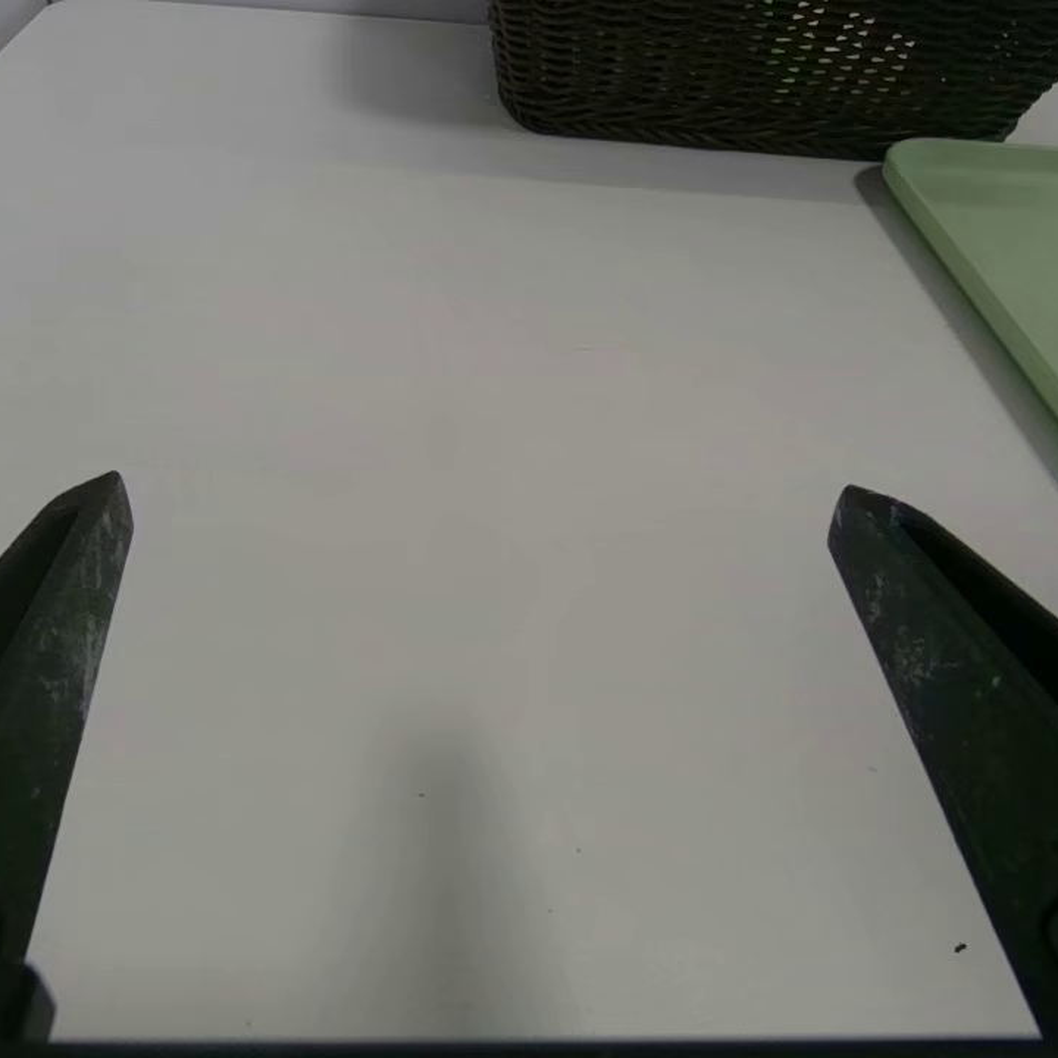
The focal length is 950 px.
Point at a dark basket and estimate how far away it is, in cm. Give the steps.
Position in the image: (828, 78)
Endpoints: (497, 79), (1057, 79)
Apparent size = 1057 - 497 = 560 px
Real size ≈ 24.1 cm
Depth = focal length × real size / apparent size = 950 × 24.1 / 560 = 40.9 cm
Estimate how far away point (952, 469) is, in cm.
28.0
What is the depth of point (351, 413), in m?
0.285
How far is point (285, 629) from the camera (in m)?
0.224
